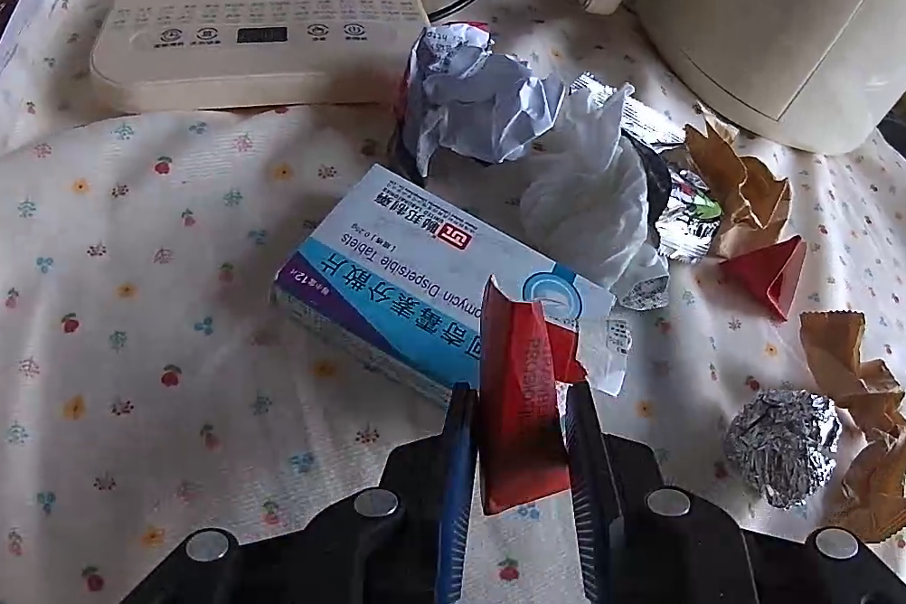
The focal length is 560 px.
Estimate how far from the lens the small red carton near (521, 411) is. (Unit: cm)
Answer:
Maybe 10.9 cm.
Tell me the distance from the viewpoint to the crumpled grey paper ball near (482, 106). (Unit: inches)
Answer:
I'd estimate 8.1 in.
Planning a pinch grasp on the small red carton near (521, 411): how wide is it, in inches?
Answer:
0.6 in wide.
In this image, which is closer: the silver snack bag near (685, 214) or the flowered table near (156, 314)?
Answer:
The flowered table is closest.
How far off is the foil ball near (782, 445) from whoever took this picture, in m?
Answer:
Looks like 0.180 m.
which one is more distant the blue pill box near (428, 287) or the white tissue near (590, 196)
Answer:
The white tissue is further away.
